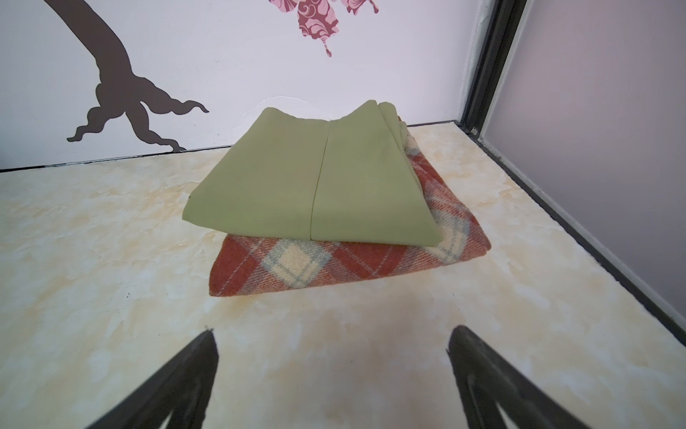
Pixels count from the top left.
lateral correction for the olive-green skirt near x=297, y=186: Left.
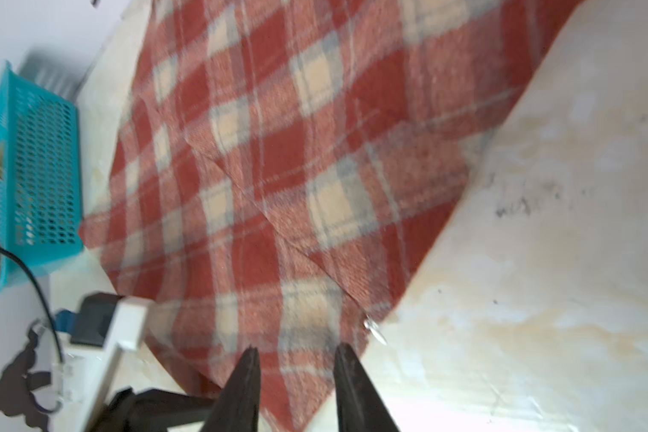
lateral correction for the cloth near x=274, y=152: Left.
